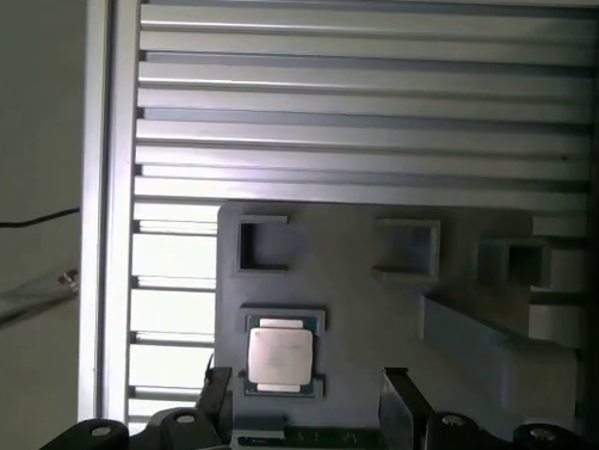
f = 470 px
<question>How far from the cpu near column 279, row 356 is pixel column 372, row 167? Measure in centimetres. Answer in JSON.</question>
<answer>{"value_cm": 14.4}</answer>
<question>How far from the camera would you say pixel column 351, row 191 is? Measure in centimetres. Answer in JSON.</question>
<answer>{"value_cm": 33.2}</answer>
<question>What distance is the cpu near column 279, row 356 from the camera at? Measure in centimetres. Answer in JSON.</question>
<answer>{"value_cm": 30.9}</answer>
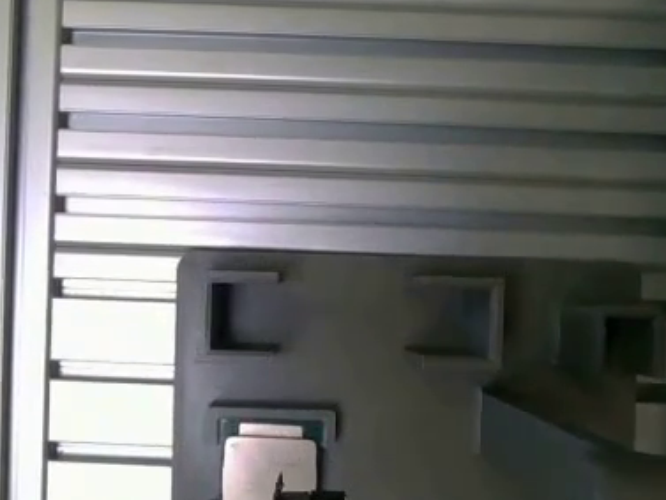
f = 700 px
<question>How far from pixel column 11, row 66 is pixel column 271, row 380? Measure in centimetres. Answer in JSON.</question>
<answer>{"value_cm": 19.3}</answer>
<question>How far from the camera would you say the fixture plate near column 396, row 440 is? Measure in centimetres. Answer in JSON.</question>
<answer>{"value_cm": 32.7}</answer>
<question>What distance is pixel column 656, row 329 from the camera at? Measure in centimetres. Answer in JSON.</question>
<answer>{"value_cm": 30.0}</answer>
